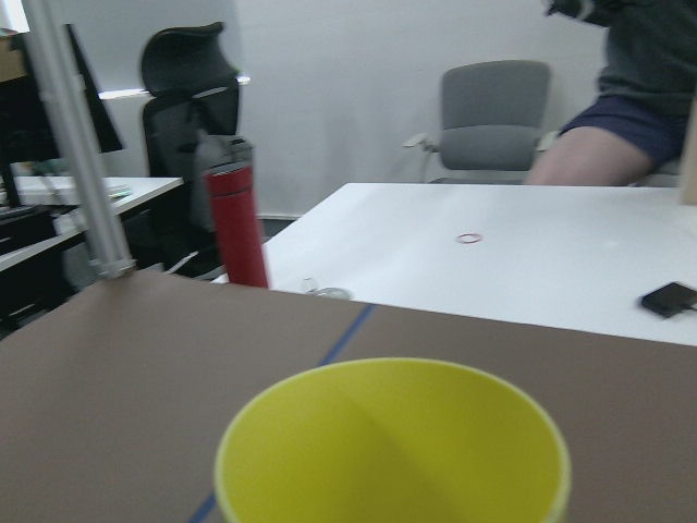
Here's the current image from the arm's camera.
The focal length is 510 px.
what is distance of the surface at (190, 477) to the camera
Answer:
Approx. 371 millimeters.
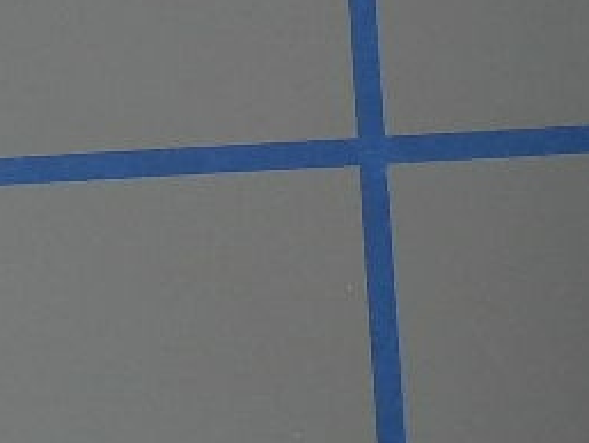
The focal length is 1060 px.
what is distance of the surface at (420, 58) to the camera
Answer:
Approx. 389 millimeters.
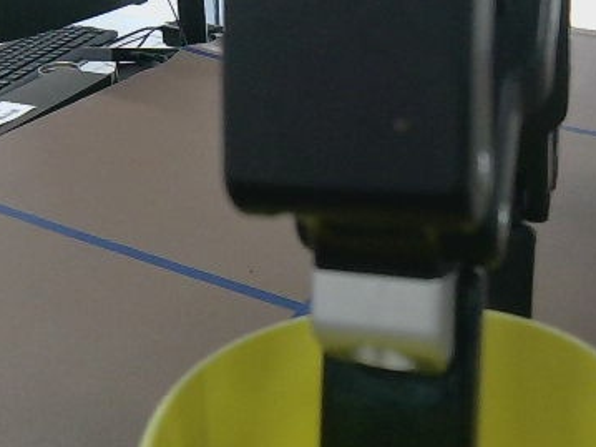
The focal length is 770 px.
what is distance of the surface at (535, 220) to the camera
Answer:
Approx. 186 millimeters.
